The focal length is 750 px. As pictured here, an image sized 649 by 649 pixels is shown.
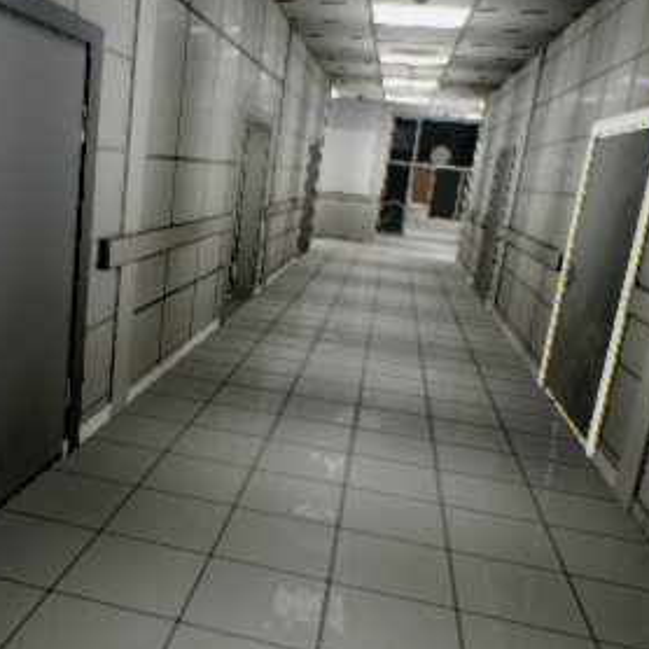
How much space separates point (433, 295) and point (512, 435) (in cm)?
620

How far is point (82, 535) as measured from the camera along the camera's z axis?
3066 mm

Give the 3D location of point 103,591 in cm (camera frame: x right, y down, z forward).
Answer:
(-84, 101, 270)

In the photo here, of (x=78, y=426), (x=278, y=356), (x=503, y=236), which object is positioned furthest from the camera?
(x=503, y=236)

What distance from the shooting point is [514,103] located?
11.5 m

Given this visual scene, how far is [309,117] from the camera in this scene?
12.5 meters

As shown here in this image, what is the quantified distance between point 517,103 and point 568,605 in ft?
30.2

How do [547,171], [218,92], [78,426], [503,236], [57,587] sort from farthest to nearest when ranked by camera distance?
[503,236]
[547,171]
[218,92]
[78,426]
[57,587]

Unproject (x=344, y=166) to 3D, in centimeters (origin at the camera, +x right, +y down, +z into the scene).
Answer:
(34, -382, 1857)

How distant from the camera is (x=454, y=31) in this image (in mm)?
8960

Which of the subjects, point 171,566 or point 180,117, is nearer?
point 171,566

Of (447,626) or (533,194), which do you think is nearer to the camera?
(447,626)

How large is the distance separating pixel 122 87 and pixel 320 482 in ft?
7.87

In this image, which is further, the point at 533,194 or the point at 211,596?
the point at 533,194

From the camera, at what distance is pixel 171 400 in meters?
5.00

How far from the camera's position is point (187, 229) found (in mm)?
5593

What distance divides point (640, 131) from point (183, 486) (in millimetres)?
3734

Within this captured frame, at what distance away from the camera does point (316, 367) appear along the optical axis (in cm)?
641

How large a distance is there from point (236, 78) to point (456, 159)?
51.0 feet

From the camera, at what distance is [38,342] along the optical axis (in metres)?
3.30

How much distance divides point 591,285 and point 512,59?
584cm

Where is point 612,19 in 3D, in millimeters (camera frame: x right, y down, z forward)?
(2230, -2440, 6561)

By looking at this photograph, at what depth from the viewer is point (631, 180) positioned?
5291mm
